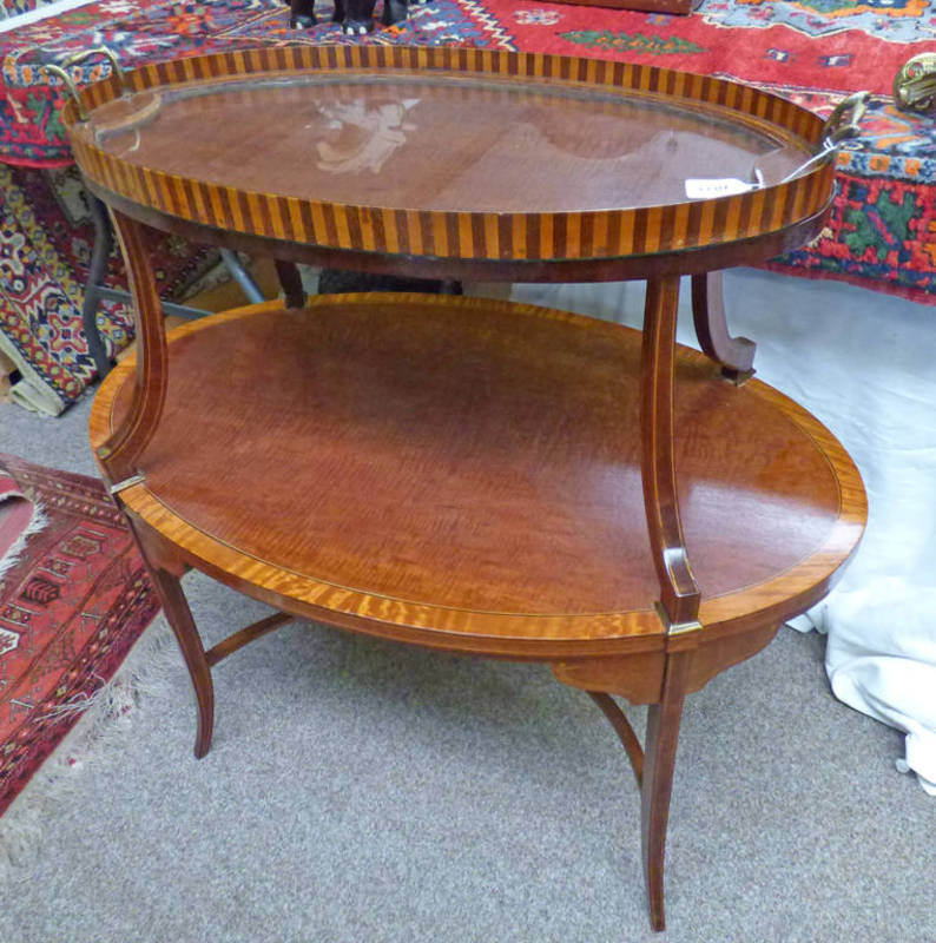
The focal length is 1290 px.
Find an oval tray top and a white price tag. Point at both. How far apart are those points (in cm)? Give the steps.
Oval tray top: pixel (453, 152), depth ≈ 129.3 cm
White price tag: pixel (716, 186), depth ≈ 114.1 cm
Offset across the image ≈ 24.4 cm
Depth offset = 129.3 − 114.1 = 15.2 cm
Total distance = √(offset across the image² + depth offset²) = √(24.4² + 15.2²) = 28.7 cm
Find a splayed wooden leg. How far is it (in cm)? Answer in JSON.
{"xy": [661, 777], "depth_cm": 133.2}
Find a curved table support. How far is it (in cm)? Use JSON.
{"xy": [661, 455], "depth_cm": 117.7}
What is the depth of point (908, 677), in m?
1.64
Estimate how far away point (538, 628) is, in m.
1.21
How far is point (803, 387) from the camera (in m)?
1.72
